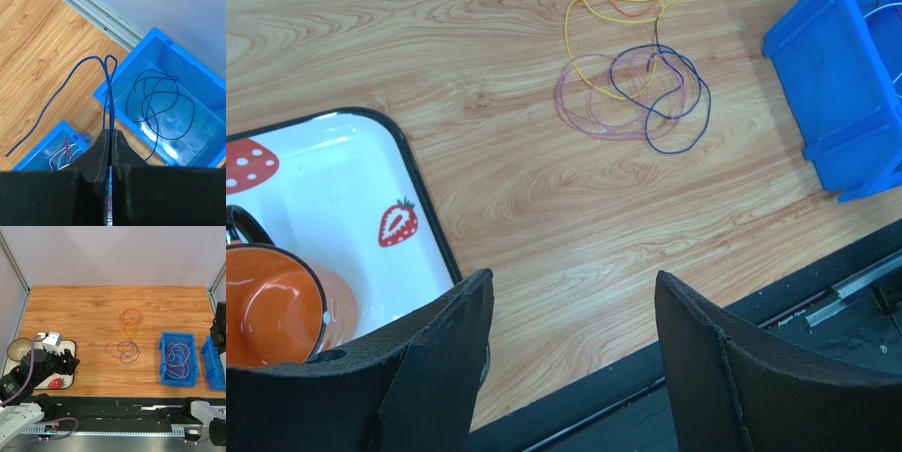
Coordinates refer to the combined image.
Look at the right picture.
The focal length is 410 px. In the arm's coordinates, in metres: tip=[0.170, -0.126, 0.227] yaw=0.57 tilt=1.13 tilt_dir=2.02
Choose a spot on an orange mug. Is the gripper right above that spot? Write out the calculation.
Orange mug: at (249, 306)
Where the gripper would land: (514, 308)
Offset right in the image ≈ -0.197 m
Offset up in the image ≈ -0.003 m
Image right, in the arm's axes = (cos(yaw), sin(yaw)) = (cos(0.57), sin(0.57)) = (0.842, 0.540)
Image up, in the arm's axes = (-sin(yaw), cos(yaw)) = (-0.540, 0.842)
Move = offset right × image right + offset up × image up = -0.197 × (0.842, 0.540) + (-0.003) × (-0.540, 0.842) = (-0.164, -0.109) m
New position = tip + move = (0.170, -0.126) + (-0.164, -0.109) = (0.006, -0.235) m
Distance to move = √((-0.164)² + (-0.109)²) = 0.197 m
Lined up (within 0.02 m)? 0.197 ≥ 0.02, so no
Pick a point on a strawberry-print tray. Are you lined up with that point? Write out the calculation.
Strawberry-print tray: at (358, 188)
Where the gripper would land: (514, 308)
Offset right in the image ≈ -0.138 m
Offset up in the image ≈ 0.097 m
Image right, in the arm's axes = (cos(yaw), sin(yaw)) = (cos(0.57), sin(0.57)) = (0.842, 0.540)
Image up, in the arm's axes = (-sin(yaw), cos(yaw)) = (-0.540, 0.842)
Move = offset right × image right + offset up × image up = -0.138 × (0.842, 0.540) + 0.097 × (-0.540, 0.842) = (-0.169, 0.007) m
New position = tip + move = (0.170, -0.126) + (-0.169, 0.007) = (0.001, -0.119) m
Distance to move = √((-0.169)² + 0.007²) = 0.169 m
Lined up (within 0.02 m)? 0.169 ≥ 0.02, so no
